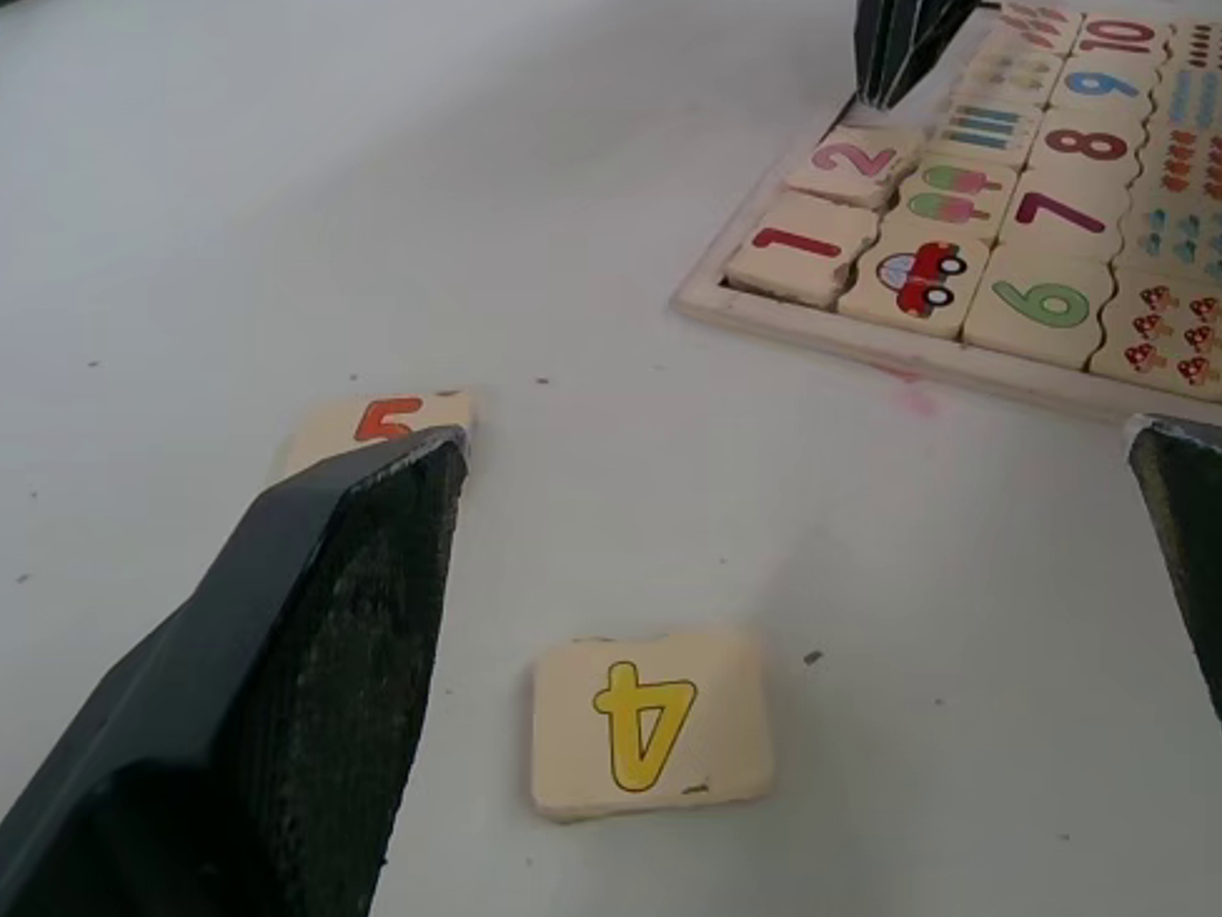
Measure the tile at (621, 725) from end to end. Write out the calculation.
Real span ≈ 3.5 cm
Opposite edges: (531, 735), (765, 711)
Span in pixels = √((765 − 531)² + (735 − 711)²) = 235 px
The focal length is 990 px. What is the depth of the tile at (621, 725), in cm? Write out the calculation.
Depth = focal length × real span / span in pixels = 990 × 3.5 / 235 = 14.7 cm
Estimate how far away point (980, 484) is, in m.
0.184
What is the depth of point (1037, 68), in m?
0.300
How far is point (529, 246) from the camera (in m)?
0.247
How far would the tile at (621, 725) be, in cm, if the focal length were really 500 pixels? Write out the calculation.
Depth = focal length × real span / span in pixels = 500 × 3.5 / 235 = 7.4 cm
